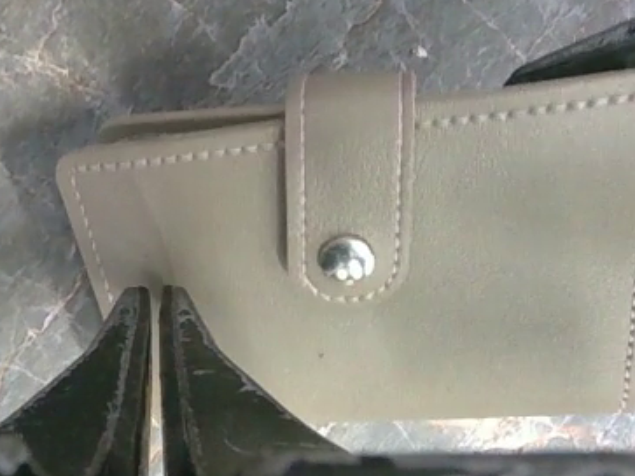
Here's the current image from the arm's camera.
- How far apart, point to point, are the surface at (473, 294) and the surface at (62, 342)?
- 90 mm.
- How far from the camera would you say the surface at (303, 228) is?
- 136 mm.
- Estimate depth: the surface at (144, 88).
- 164 mm.
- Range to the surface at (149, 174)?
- 135 mm.
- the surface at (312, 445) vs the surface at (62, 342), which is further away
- The surface at (62, 342).
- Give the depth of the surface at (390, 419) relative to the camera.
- 163 mm.
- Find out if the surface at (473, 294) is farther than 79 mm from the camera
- Yep.
